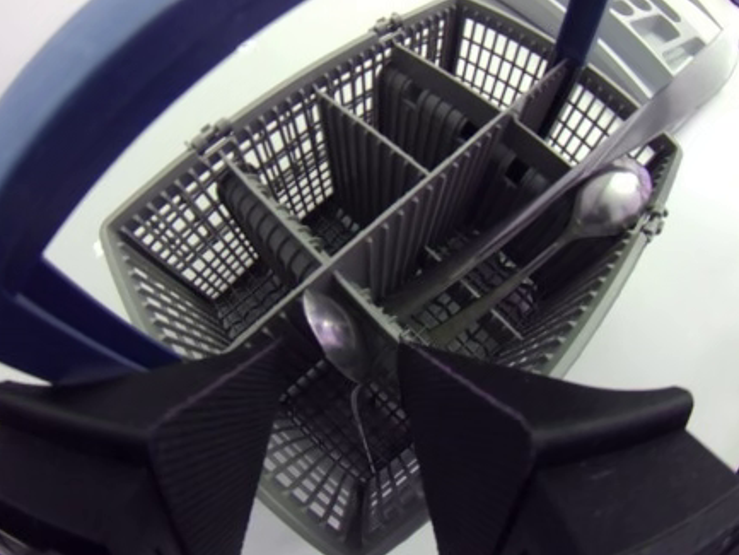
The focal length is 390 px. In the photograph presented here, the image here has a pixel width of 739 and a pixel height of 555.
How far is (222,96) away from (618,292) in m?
0.327

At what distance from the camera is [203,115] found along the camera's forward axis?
29.0 cm

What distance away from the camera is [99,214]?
0.259 m

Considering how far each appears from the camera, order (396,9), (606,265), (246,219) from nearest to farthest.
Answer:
(606,265) < (246,219) < (396,9)

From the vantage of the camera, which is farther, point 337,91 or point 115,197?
point 115,197

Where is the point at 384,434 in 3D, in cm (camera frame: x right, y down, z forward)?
(1.0, 8.8, 20.5)

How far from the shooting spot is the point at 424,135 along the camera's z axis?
191 mm

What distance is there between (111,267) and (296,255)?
72 mm

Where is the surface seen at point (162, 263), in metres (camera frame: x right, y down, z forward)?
(-0.094, -0.005, 0.159)

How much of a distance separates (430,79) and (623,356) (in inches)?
8.46

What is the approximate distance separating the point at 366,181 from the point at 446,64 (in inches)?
3.66

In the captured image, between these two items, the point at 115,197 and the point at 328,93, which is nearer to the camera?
the point at 328,93

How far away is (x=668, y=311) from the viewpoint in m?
0.229

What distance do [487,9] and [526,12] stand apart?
231 millimetres

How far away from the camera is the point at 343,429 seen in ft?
0.671

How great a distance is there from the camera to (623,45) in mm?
298

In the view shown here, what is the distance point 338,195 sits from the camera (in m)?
0.224

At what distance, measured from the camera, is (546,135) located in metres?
0.190

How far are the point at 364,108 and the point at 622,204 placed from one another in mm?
140

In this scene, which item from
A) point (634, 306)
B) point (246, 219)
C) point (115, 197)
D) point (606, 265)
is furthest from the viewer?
point (115, 197)

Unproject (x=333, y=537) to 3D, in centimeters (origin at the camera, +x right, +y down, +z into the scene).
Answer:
(-0.9, 8.1, 10.0)

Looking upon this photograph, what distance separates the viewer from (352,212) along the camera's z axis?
0.227m

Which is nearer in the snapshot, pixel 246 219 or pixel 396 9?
pixel 246 219
